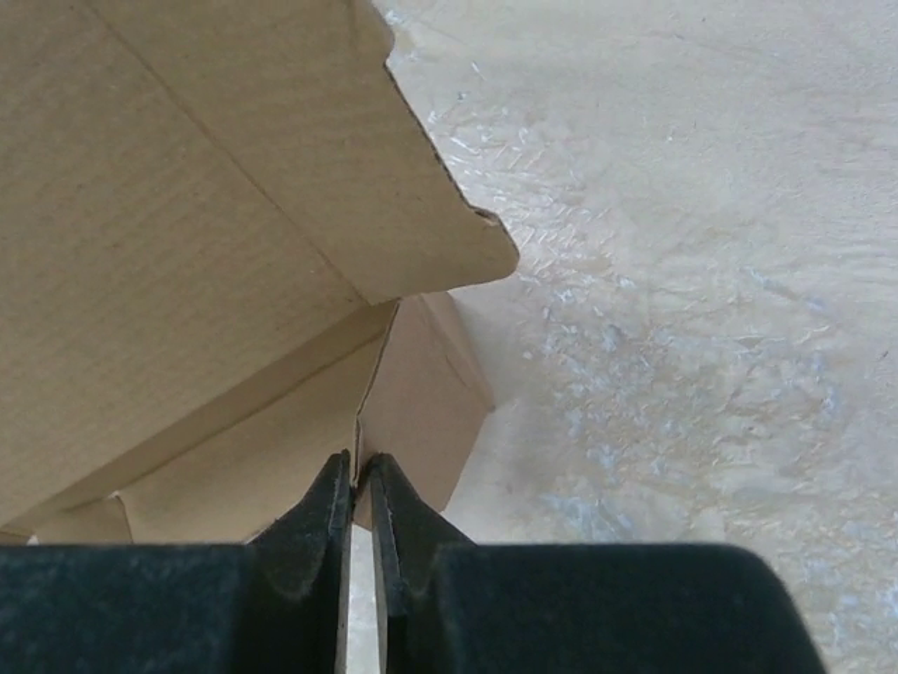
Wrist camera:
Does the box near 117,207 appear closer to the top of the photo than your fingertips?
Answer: Yes.
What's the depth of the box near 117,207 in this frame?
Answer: Estimated at 12 centimeters.
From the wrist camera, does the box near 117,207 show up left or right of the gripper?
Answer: For the box near 117,207, it's left.
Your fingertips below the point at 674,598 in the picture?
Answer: No.
